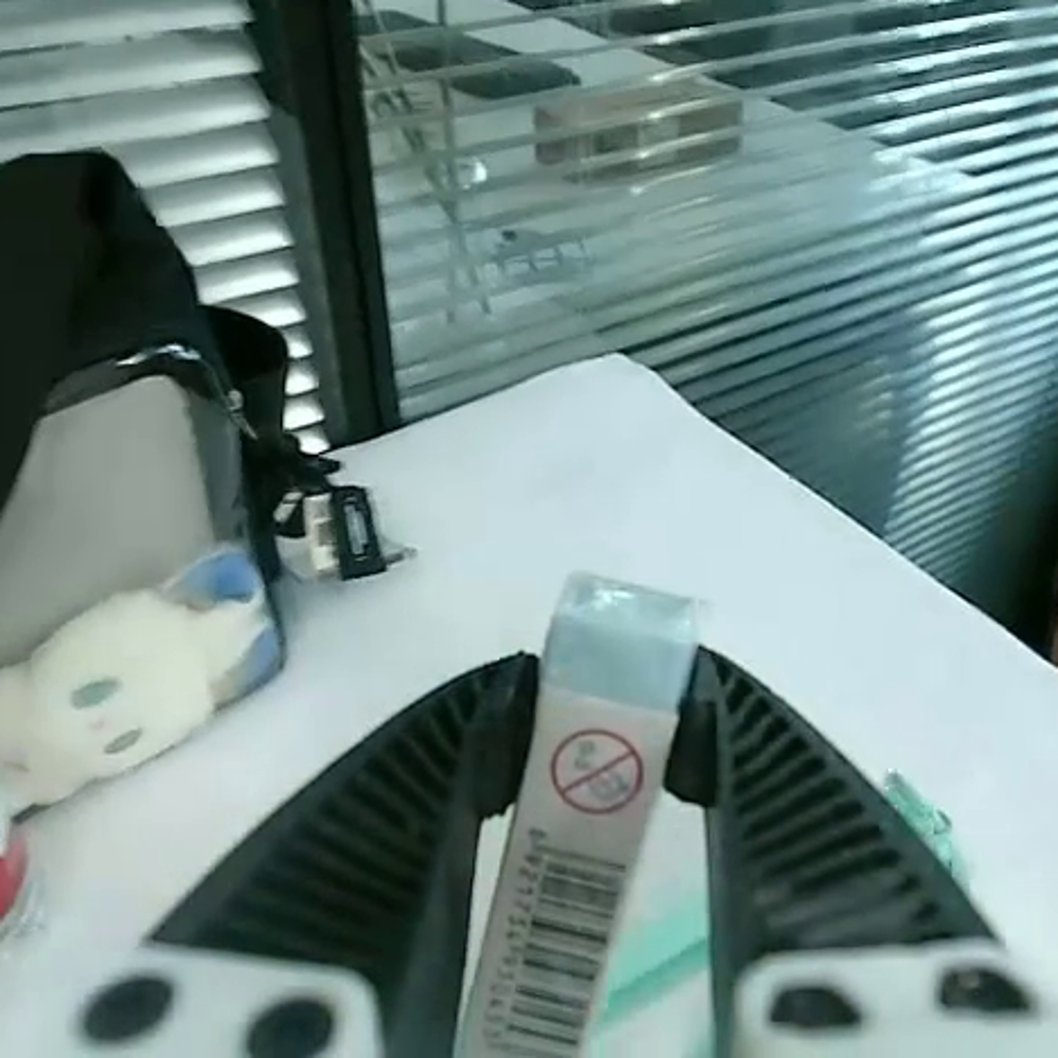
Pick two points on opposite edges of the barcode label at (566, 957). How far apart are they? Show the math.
Real size ≈ 1.1 cm
Edge pixels: (524, 948), (605, 966)
Size in pixels = √((605 − 524)² + (966 − 948)²) = 83 px
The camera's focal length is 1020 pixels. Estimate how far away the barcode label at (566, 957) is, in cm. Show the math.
Depth = focal length × real size ÷ size in pixels = 1020 × 1.1 ÷ 83 = 13.5 cm
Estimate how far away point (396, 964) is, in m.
0.082
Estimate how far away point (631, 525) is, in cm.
53.4
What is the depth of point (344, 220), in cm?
56.4
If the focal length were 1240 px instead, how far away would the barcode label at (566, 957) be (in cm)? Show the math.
Depth = focal length × real size ÷ size in pixels = 1240 × 1.1 ÷ 83 = 16.4 cm
